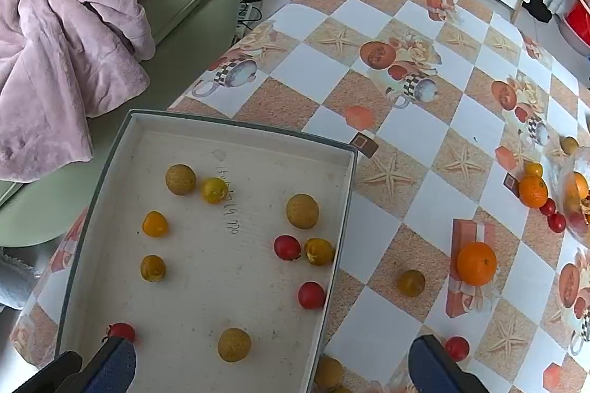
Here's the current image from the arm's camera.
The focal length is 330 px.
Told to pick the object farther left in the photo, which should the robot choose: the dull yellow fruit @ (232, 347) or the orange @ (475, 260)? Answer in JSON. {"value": "the dull yellow fruit"}
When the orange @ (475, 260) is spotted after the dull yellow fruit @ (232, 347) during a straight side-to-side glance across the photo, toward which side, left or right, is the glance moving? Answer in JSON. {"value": "right"}
